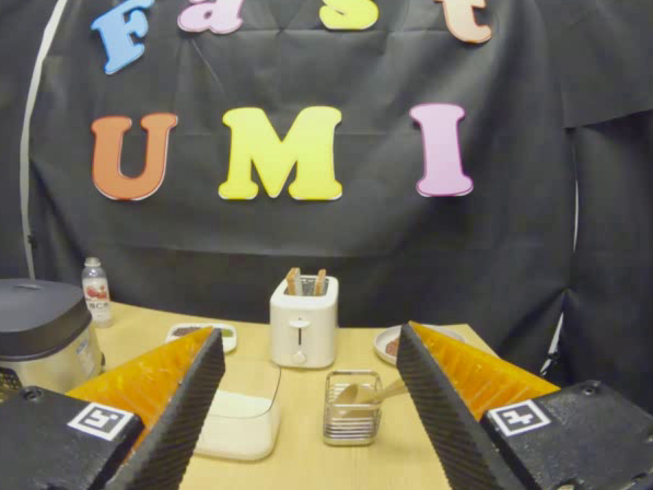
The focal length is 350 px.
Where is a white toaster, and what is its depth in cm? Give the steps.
Pixel: (301, 312)
Opposite edges: (270, 320), (336, 323)
Size in pixels = √((336 - 270)² + (323 - 320)²) = 66 px
Real size ≈ 11.9 cm
Depth = focal length × real size / size in pixels = 350 × 11.9 / 66 = 63.1 cm
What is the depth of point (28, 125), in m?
0.86
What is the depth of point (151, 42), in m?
0.97
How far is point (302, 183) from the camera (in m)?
0.97
